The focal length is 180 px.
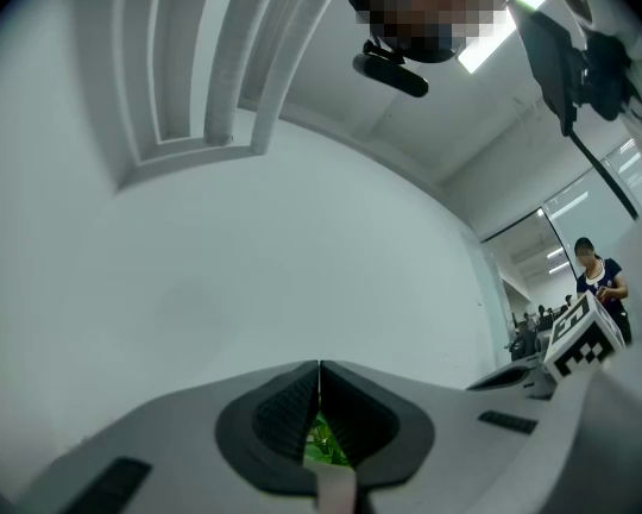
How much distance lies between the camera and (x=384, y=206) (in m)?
1.095

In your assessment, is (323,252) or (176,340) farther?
(323,252)

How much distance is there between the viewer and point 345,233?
31.38 inches

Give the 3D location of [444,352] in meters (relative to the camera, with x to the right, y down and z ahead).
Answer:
(0.667, 0.498, 0.771)

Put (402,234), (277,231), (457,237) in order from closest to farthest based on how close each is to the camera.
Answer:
1. (277,231)
2. (402,234)
3. (457,237)

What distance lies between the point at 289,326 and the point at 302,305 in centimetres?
8.2

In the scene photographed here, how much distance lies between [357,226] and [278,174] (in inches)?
17.38

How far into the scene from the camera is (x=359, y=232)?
849 millimetres

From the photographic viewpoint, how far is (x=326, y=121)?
1726mm

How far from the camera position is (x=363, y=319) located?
2.079ft

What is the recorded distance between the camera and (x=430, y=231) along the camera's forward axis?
130.0 centimetres

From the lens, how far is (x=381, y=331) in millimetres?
646

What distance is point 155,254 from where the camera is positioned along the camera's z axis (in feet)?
1.346

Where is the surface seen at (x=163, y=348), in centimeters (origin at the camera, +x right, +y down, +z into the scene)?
(-39.6, 21.8, 32.3)

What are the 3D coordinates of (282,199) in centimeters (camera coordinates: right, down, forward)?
(-15.8, -24.0, 72.2)

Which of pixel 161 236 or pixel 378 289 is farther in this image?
pixel 378 289

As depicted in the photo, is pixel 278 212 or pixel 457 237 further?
pixel 457 237

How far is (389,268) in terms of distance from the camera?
83.6 centimetres

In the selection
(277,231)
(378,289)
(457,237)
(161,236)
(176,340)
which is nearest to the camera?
(176,340)

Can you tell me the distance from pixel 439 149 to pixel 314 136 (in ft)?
7.068

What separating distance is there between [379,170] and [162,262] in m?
1.484

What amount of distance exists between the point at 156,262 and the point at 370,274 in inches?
30.33

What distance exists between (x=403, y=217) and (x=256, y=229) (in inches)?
38.32
